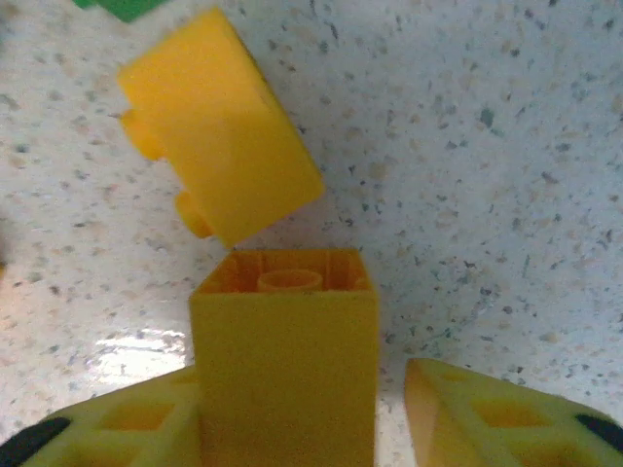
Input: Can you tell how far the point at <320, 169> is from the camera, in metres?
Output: 0.089 metres
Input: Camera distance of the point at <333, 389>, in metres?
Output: 0.066 metres
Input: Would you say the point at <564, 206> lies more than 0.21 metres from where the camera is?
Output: no
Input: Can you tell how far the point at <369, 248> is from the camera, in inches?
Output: 3.7 inches
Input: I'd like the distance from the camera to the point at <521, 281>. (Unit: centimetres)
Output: 9.4 centimetres
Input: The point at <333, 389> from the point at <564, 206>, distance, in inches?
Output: 2.8 inches
